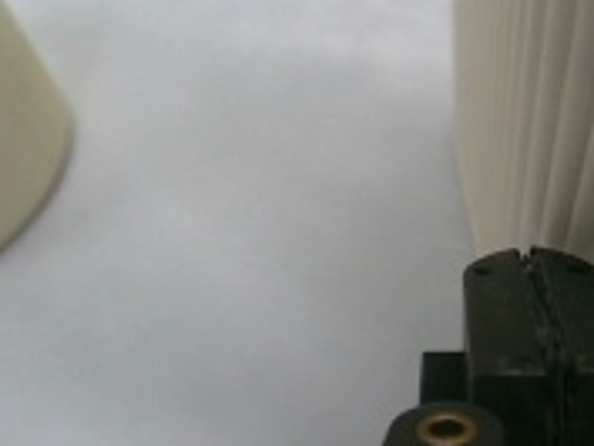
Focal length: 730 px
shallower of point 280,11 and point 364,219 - point 364,219
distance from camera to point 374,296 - 0.158 m
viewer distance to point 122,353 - 0.162 m
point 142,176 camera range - 0.189 m
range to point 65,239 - 0.182 m
